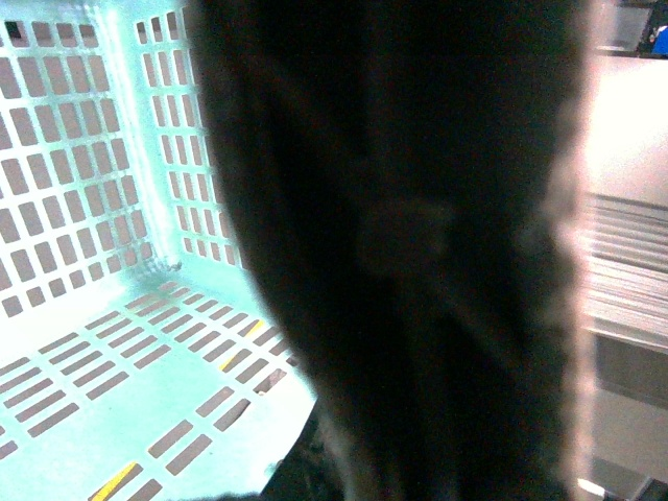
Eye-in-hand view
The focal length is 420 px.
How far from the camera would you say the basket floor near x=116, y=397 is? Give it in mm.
approx. 240mm
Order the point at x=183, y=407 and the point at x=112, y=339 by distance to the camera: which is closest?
the point at x=183, y=407
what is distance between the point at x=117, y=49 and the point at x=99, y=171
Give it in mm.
approx. 83mm
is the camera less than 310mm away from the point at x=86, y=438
yes
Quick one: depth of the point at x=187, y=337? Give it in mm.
approx. 280mm
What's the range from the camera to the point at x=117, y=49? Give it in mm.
approx. 277mm
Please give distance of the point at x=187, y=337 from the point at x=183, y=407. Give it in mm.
approx. 56mm
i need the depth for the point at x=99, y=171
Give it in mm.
approx. 292mm
